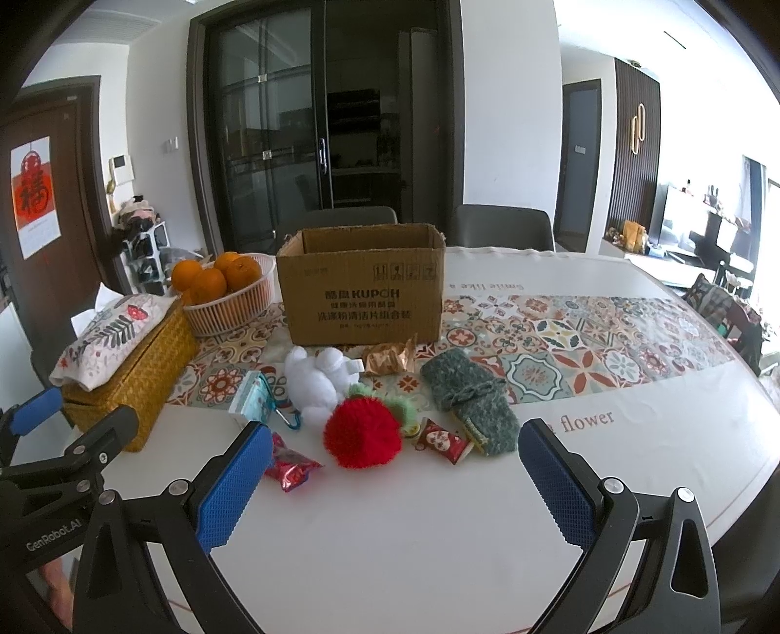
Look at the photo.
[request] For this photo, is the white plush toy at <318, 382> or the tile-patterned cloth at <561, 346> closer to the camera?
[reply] The white plush toy
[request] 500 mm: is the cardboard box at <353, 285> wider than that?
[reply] No
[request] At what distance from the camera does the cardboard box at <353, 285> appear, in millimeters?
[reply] 400 mm
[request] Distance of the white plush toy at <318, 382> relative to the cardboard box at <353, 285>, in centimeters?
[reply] 14.3 cm
